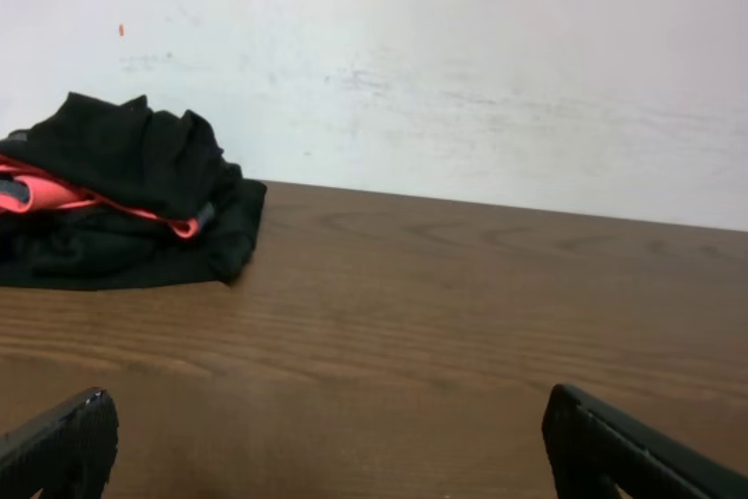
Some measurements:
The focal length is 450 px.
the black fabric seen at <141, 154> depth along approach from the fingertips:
29.8 centimeters
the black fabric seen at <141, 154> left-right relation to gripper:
Left
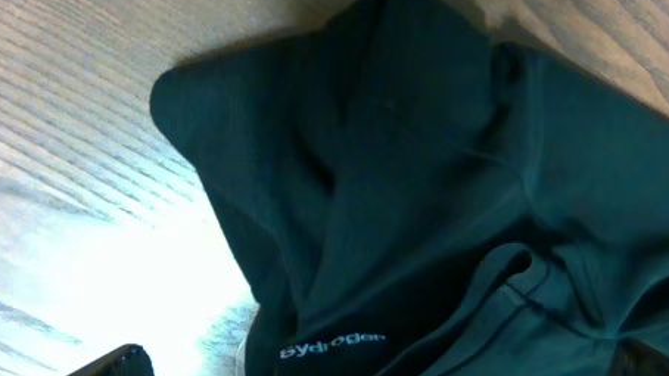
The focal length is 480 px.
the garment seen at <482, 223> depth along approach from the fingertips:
15.4 centimeters
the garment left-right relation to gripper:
Right
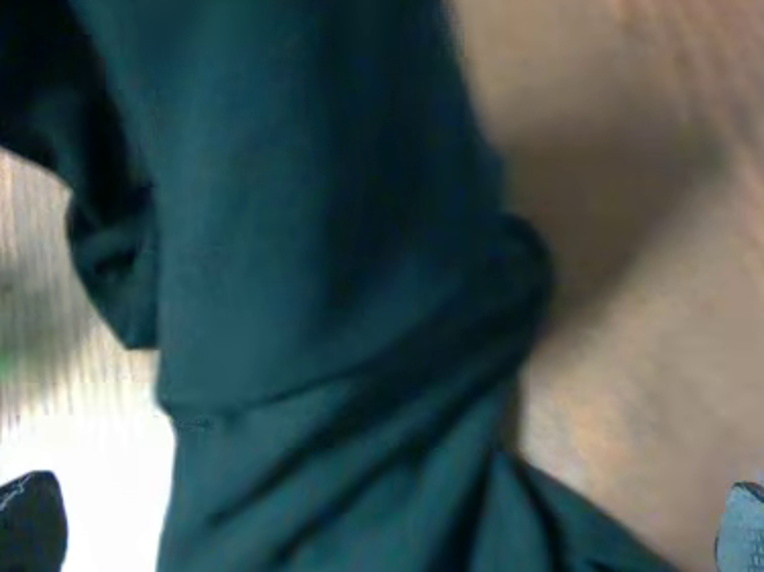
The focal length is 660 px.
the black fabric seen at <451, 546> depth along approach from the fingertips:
10.5 centimeters
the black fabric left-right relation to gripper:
Right
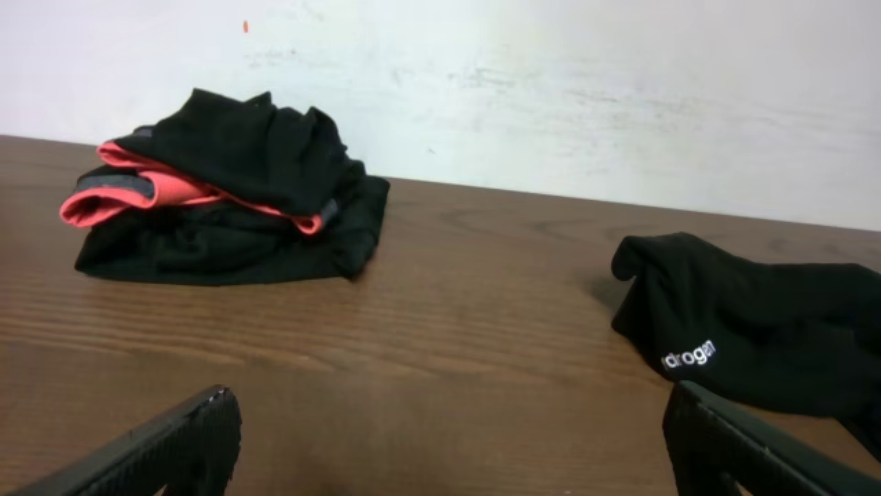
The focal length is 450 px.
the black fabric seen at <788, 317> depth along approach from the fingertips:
21.6 centimeters
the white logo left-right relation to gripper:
Right
